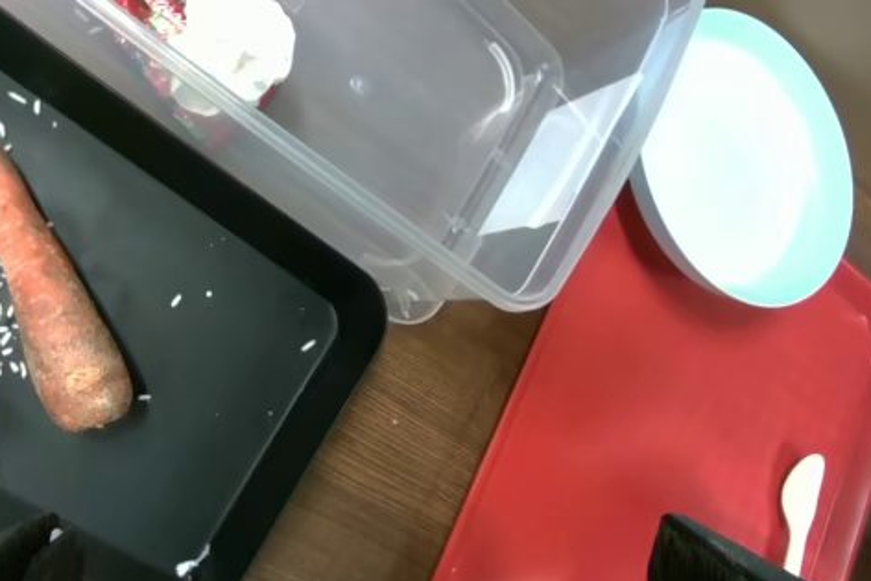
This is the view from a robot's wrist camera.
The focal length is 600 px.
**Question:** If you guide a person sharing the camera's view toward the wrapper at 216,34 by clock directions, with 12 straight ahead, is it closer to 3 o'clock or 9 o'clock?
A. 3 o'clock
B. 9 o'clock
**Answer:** B

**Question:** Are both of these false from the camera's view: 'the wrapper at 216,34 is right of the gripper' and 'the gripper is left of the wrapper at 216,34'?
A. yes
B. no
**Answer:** A

